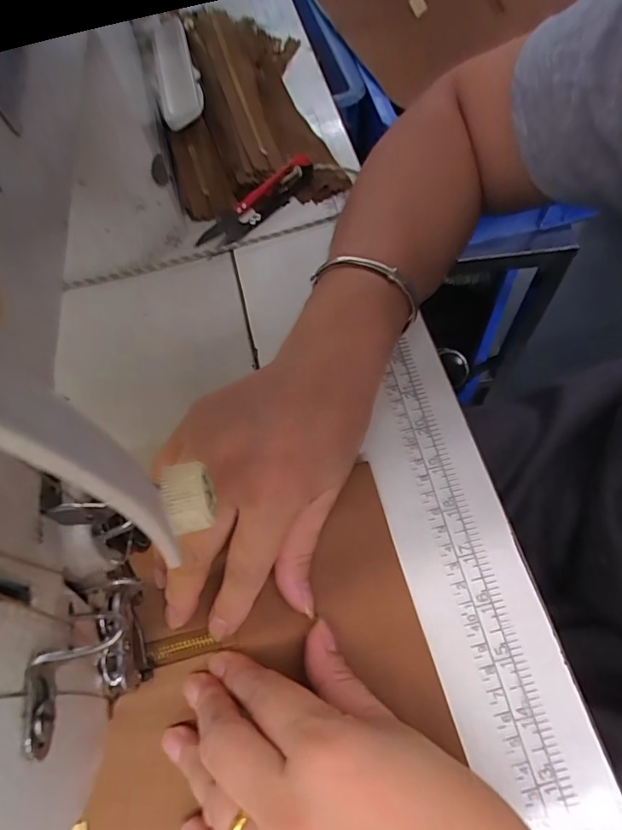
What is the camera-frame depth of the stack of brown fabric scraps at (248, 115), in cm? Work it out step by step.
Edge pixels: (215, 10), (214, 219)
Real size across the view: about 17.3 cm
Apparent size = sqrt((215 - 214)^2 + (219 - 10)^2) = 209 px
Focal length: about 490 px
Distance = focal length * real size / apparent size = 490 * 17.3 / 209 = 40.6 cm
